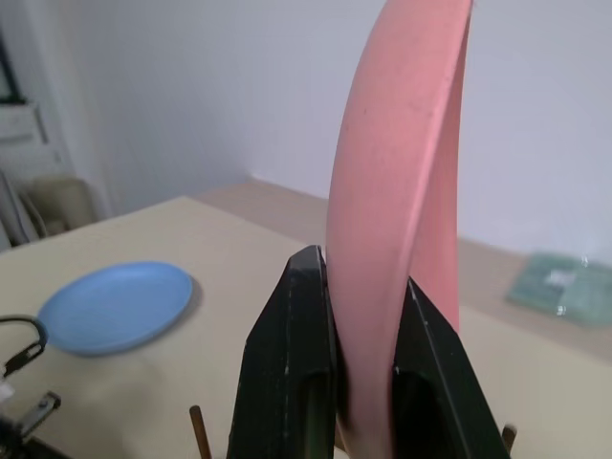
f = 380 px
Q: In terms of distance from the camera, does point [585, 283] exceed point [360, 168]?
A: Yes
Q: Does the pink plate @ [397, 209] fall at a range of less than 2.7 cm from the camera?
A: No
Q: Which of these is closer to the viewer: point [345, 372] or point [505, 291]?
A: Point [345, 372]
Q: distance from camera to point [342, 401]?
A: Roughly 6.5 cm
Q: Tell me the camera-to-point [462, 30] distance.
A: Roughly 6.0 cm
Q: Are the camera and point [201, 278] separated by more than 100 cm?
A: No
